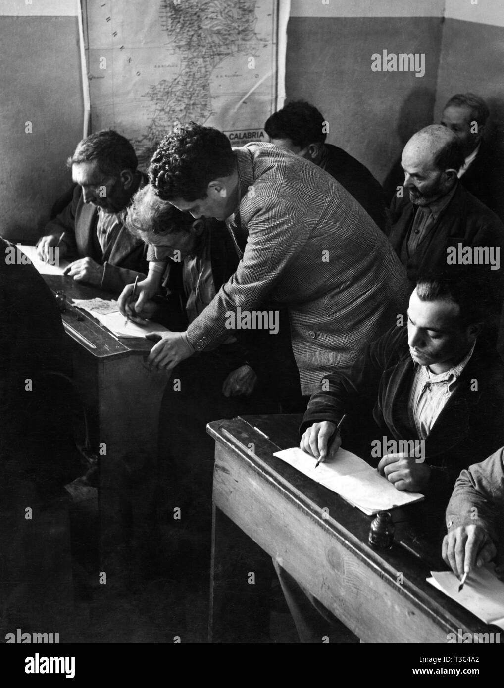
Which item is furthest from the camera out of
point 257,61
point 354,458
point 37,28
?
point 257,61

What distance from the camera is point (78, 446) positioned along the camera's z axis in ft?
8.95

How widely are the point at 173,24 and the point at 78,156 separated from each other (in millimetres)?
645

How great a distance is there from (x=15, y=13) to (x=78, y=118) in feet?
1.55

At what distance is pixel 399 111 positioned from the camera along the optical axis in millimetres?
3408

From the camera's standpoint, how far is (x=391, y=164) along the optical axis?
3.47m

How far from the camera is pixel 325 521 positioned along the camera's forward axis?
1944 mm

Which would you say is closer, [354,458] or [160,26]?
[354,458]

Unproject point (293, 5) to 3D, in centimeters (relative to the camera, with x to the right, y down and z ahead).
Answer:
(17, -138, 300)

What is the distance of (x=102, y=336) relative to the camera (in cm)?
293

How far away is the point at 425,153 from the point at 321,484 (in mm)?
1699

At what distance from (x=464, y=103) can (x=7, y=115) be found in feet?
6.25

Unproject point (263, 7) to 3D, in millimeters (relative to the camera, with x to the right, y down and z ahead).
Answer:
(47, -1366, 2996)

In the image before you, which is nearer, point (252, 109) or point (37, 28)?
point (37, 28)

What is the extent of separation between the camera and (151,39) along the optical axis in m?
2.86

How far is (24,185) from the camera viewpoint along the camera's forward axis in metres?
2.92

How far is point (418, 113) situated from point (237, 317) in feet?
4.95

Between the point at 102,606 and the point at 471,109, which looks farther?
the point at 471,109

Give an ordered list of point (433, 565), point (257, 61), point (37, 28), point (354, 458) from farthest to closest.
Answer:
1. point (257, 61)
2. point (37, 28)
3. point (354, 458)
4. point (433, 565)

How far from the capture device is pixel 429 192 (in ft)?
10.3

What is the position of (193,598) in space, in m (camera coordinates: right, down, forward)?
(-0.20, 0.88, 2.55)

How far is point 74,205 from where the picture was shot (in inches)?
125
